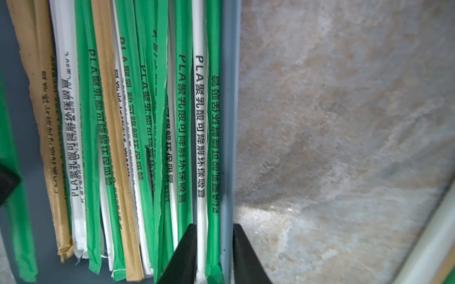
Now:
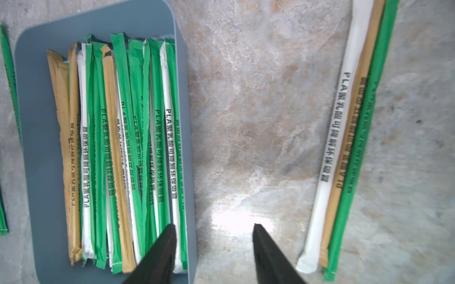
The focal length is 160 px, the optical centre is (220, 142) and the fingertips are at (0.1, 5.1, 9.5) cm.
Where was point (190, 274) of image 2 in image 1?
out of view
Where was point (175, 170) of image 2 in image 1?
[205, 156]
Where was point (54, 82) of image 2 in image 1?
[10, 1]
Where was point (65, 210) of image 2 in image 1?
[48, 197]
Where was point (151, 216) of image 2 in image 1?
[166, 218]
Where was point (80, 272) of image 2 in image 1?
[72, 274]
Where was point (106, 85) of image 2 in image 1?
[95, 7]
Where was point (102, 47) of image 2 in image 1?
out of view
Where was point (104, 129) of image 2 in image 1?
[94, 84]
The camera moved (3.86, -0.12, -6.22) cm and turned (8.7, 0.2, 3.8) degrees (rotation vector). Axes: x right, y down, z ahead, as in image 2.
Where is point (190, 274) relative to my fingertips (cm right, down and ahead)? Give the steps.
In image 1: out of view, so can't triangulate
Depth ~ 14.6 cm
Right of the camera ~ -2.7 cm
Down from the camera ~ 11.3 cm
Offset = (right, down, depth) - fingertips = (-2.7, 11.3, 14.6) - (0.1, 5.1, 9.5) = (-2.8, 6.2, 5.1) cm
Between the fingers? no
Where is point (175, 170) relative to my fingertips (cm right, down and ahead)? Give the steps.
In image 1: (205, 156)
Lens distortion: small
Without the rotation = (205, 156) rotated by (-8.7, -0.2, -3.8) degrees = (206, 182)
Shift in x = 206 - 175 = 31 px
Pixels from centre = 206 - 220 = -14 px
Depth = (focal length * move right - pixels from centre * move ahead) / shift = (160 * 3.86 - (-14) * (-6.22)) / 31 = (617.6 - 87.08) / 31 = 530.52 / 31 = 17.1 cm
Right of the camera ~ -4.9 cm
Down from the camera ~ 2.8 cm
Offset = (right, down, depth) - fingertips = (-4.9, 2.8, 17.1) - (0.1, 5.1, 9.5) = (-5.0, -2.3, 7.6) cm
Between the fingers? no
